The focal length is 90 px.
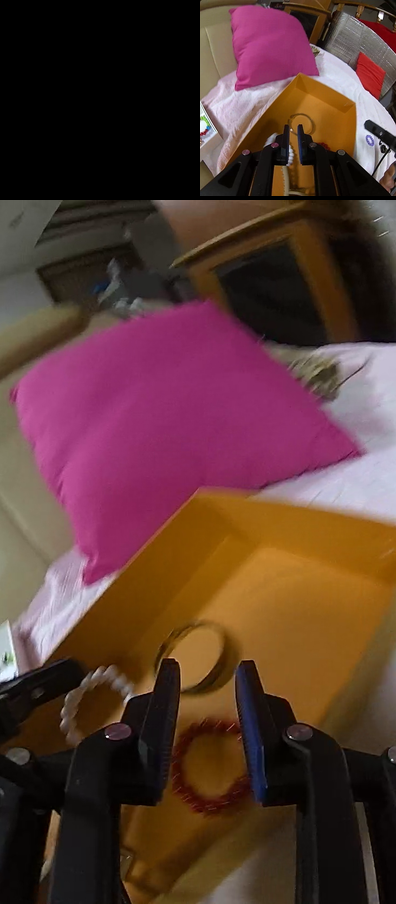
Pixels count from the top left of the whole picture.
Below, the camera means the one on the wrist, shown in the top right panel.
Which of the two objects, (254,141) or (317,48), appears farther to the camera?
(317,48)

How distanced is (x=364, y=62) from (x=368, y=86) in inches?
10.06

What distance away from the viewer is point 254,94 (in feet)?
0.832

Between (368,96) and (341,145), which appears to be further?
(368,96)

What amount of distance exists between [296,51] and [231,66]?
0.783 ft

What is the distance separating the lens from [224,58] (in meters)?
0.217

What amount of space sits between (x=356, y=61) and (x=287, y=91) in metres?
1.002

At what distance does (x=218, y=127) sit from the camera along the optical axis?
0.158 metres

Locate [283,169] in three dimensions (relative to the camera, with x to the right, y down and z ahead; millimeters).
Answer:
(-22, 119, 121)

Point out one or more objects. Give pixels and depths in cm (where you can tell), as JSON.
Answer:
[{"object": "desk", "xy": [345, 78], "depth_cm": 52.9}, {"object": "white bracelet", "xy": [291, 152]}, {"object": "metal bangle", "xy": [312, 122]}, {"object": "big pink cushion", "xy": [268, 49], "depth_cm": 23.3}, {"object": "orange box", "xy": [349, 120], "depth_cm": 23.4}]

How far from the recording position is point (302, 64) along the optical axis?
0.354 meters

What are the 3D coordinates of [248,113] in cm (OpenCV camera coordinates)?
(-12.5, 3.7, 20.7)

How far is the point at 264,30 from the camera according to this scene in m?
0.218

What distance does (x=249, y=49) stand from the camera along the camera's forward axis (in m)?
0.209

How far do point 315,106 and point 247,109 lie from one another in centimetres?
19.4

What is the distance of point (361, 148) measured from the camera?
22.0 centimetres

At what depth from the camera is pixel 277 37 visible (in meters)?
0.246
